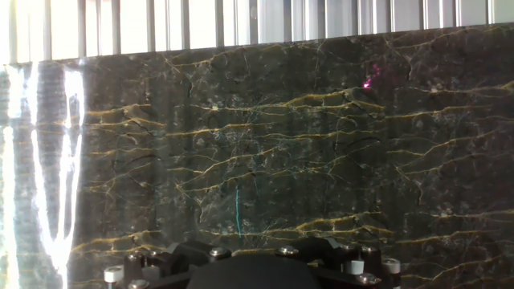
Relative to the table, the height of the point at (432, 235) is 0.0 cm.
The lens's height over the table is 42.8 cm.
